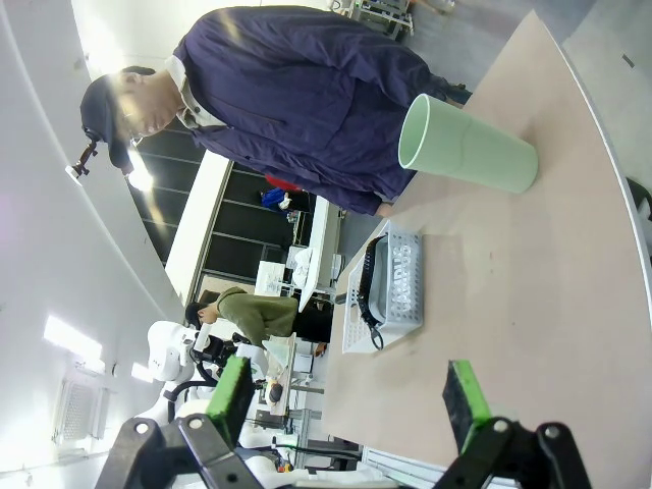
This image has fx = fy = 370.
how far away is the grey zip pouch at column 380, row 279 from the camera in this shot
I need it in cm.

approximately 66.9 cm

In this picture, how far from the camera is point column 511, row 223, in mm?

approximately 419 mm

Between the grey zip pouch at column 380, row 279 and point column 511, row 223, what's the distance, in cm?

approximately 29.3 cm

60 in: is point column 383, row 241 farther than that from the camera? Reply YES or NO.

NO

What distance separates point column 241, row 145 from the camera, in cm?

approximately 81.7 cm

